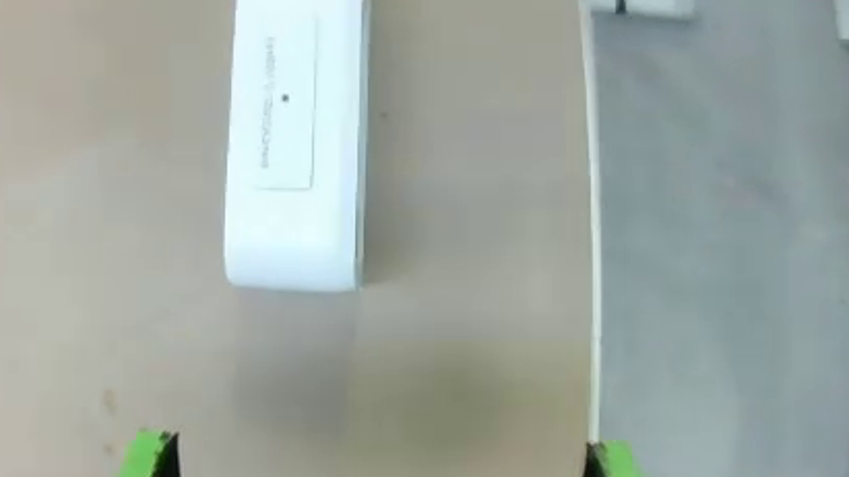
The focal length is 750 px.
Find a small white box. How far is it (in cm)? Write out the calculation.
Position in the image: (296, 172)
Endpoints: (230, 109), (365, 115)
Span in the image = √((365 - 230)² + (115 - 109)²) = 135 px
Physical span ≈ 4.8 cm
Depth = focal length · physical span / span in the image = 750 · 4.8 / 135 = 26.7 cm
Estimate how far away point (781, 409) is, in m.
1.158
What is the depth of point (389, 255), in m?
0.331
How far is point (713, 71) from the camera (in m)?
1.198
